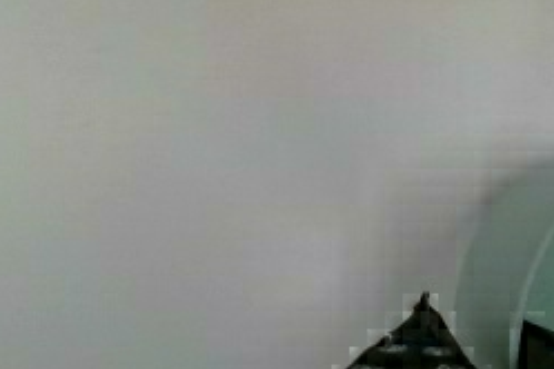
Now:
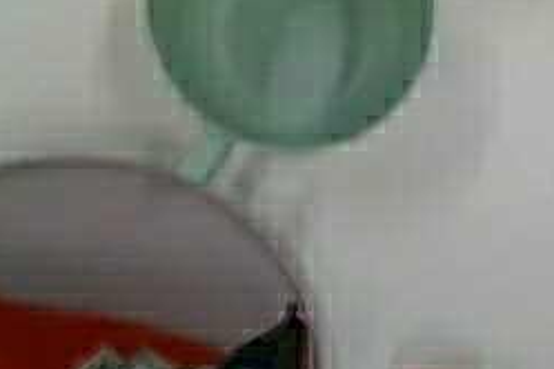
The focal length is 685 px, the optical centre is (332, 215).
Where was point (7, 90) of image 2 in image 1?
out of view
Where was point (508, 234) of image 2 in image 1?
out of view
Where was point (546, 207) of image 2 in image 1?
out of view
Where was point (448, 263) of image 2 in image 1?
out of view
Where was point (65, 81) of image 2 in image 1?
out of view
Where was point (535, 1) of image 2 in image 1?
out of view
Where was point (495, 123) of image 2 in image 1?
out of view
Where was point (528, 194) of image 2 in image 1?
out of view
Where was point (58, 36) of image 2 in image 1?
out of view
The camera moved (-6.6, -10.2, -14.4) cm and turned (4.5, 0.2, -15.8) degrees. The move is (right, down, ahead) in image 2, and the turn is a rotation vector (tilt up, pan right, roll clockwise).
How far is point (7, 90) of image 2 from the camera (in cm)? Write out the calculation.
Same point in image 1: out of view, so can't triangulate
Depth by eye ≈ 36.0 cm
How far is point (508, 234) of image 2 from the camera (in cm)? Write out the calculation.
Same point in image 1: out of view, so can't triangulate
Depth by eye ≈ 34.1 cm
